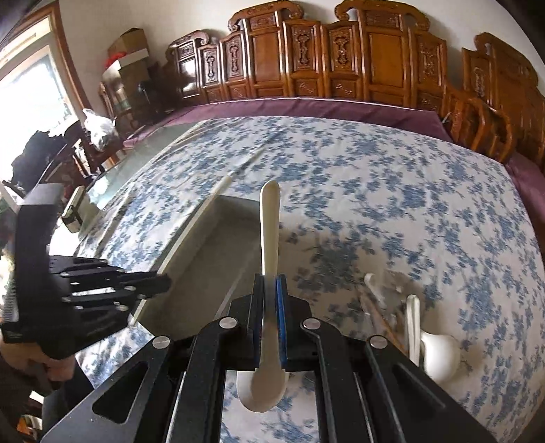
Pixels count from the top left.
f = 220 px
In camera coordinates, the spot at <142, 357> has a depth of 5.2 cm.
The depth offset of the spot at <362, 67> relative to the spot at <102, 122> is -43.0 cm.
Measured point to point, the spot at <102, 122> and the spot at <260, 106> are 144.9 cm apart.
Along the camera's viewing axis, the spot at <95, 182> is 64.9 cm out.
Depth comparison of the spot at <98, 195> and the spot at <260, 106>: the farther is the spot at <260, 106>.
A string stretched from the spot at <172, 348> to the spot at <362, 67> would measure 127.5 cm.
